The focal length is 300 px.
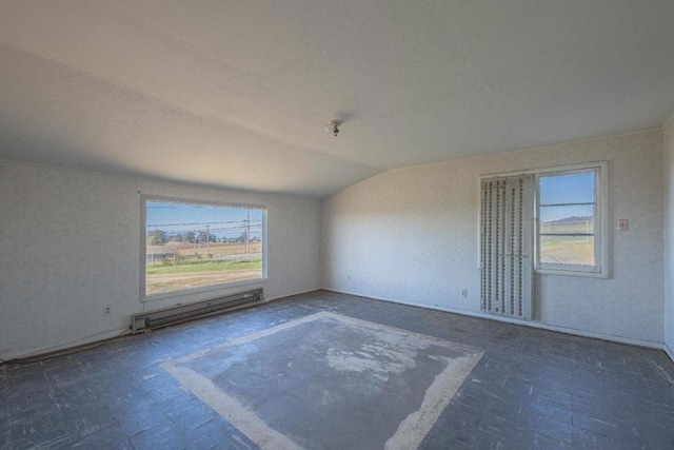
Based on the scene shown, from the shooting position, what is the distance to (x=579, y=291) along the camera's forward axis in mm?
3828

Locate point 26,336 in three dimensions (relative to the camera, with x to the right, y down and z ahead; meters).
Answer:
(-3.36, 1.21, 3.22)

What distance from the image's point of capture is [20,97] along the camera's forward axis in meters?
2.27

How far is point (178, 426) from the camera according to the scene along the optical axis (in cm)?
208

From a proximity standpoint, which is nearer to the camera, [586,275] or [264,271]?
[586,275]

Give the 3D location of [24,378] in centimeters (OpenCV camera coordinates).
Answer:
(-287, 141, 273)

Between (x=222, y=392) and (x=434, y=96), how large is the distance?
3.13 meters

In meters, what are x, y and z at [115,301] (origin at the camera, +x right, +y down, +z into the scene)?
(-2.87, 1.00, 3.86)

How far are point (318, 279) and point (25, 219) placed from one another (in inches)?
192

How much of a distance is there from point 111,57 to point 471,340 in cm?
436

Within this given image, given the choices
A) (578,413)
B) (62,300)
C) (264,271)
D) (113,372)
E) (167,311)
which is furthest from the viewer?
(264,271)

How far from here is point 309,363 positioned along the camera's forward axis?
3068mm

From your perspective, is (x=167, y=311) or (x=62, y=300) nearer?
(x=62, y=300)

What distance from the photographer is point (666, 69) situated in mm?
2117

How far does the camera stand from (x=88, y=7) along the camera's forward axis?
60.8 inches

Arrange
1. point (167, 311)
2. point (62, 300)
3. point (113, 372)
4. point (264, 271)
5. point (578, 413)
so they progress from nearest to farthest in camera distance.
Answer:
point (578, 413) < point (113, 372) < point (62, 300) < point (167, 311) < point (264, 271)

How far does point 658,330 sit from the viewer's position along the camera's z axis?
11.1ft

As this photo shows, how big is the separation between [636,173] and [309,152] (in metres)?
4.04

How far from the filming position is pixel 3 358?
3.06 meters

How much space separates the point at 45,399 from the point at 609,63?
4.95 metres

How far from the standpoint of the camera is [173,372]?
9.38 ft

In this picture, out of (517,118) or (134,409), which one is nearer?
(134,409)

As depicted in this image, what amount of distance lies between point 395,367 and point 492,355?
44.3 inches
